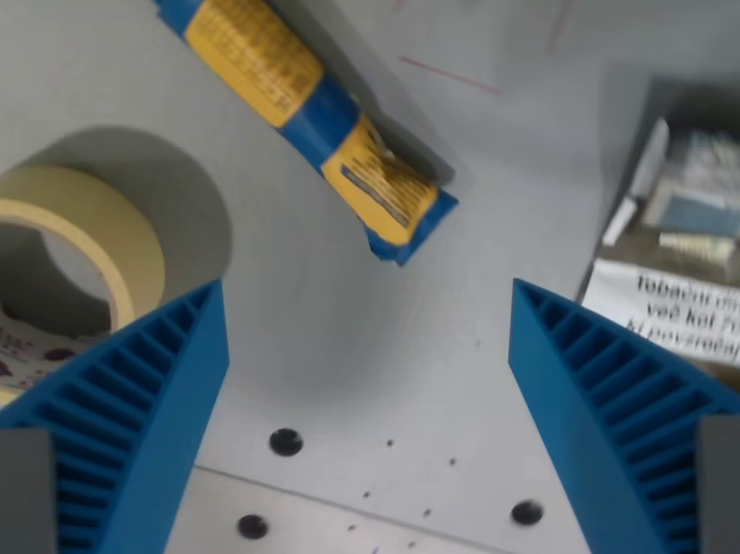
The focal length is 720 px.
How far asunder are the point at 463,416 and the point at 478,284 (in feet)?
0.25

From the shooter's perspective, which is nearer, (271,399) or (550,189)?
(550,189)

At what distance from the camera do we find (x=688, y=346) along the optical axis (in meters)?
0.35

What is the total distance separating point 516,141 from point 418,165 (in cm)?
4.4

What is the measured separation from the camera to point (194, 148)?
12.52 inches

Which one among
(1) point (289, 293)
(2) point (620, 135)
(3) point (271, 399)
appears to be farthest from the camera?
(3) point (271, 399)

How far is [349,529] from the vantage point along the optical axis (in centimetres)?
40.4

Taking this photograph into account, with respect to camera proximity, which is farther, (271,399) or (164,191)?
(271,399)

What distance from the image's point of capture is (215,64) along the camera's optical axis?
0.28 metres

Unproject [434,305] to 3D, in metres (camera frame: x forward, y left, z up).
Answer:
(0.349, -0.031, -0.014)

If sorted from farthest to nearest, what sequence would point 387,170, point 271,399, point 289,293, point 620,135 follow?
1. point 271,399
2. point 289,293
3. point 620,135
4. point 387,170

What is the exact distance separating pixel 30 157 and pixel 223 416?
6.12 inches

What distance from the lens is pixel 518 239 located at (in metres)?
0.34

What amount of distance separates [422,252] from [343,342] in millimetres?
61

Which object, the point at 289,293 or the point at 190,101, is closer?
the point at 190,101

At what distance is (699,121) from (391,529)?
263 mm

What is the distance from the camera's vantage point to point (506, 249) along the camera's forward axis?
0.34 meters

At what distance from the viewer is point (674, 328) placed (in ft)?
1.14

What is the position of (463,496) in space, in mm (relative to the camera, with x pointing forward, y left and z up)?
(395, -52, -121)

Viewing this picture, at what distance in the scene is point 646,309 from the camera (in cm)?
34.5

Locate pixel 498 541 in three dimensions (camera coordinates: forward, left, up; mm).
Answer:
(409, -73, -151)

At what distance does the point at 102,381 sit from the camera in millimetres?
115

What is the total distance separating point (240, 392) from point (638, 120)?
0.751 feet
